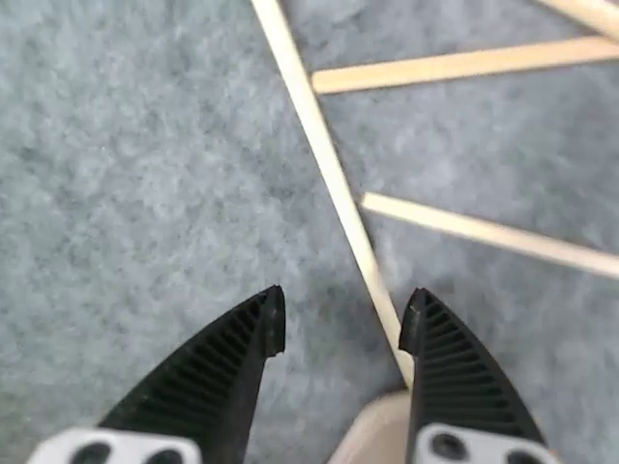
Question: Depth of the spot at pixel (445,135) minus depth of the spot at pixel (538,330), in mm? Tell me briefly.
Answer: Approximately -27 millimetres.

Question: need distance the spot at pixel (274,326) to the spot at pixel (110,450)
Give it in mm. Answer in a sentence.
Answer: My estimate is 53 millimetres.

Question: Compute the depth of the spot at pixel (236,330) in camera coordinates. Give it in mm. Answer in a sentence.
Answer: It's about 111 millimetres away.

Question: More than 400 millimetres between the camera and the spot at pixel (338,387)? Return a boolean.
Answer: False

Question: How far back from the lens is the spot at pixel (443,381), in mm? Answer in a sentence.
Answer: The camera is 92 millimetres from the spot at pixel (443,381).

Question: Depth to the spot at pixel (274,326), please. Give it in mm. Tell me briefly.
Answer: About 118 millimetres from the camera.

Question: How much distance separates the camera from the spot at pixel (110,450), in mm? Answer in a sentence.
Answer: The camera is 71 millimetres from the spot at pixel (110,450).

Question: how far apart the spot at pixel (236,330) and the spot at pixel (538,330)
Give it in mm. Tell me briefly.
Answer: Roughly 105 millimetres in a straight line.

